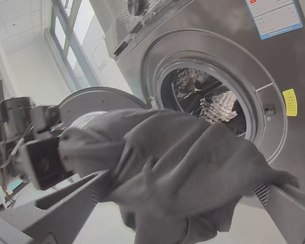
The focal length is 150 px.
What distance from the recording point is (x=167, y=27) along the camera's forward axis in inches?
11.35

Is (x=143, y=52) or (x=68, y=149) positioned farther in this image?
(x=143, y=52)

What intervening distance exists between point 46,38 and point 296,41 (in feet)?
15.025

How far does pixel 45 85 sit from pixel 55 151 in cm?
399.8

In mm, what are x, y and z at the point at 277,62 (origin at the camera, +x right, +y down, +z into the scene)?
(192, -88, 170)

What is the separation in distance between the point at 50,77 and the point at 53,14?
1.455 m

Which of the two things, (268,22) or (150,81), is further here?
(150,81)

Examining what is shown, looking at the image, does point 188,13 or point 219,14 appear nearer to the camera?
point 219,14

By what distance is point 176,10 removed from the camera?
0.794ft

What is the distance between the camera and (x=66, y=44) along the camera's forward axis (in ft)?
9.300

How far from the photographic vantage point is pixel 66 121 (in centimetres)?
51.2

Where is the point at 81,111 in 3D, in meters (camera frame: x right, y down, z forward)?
(-0.249, -0.032, 0.512)

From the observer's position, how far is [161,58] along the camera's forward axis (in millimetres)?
376

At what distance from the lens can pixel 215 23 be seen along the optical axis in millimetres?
208

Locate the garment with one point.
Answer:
(174,166)

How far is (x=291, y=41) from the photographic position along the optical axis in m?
0.135

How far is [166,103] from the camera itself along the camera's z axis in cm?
51.1

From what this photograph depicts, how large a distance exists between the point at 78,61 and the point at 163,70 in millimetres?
2660
